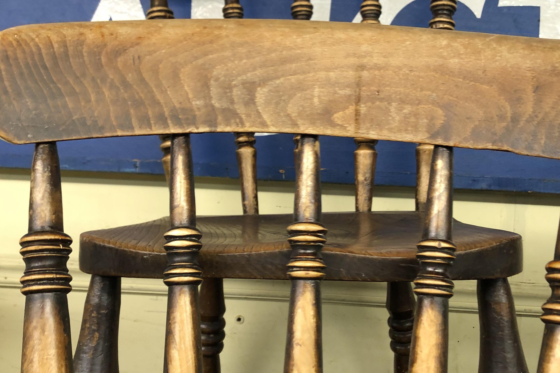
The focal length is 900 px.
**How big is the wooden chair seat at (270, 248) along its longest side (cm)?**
36.6 cm

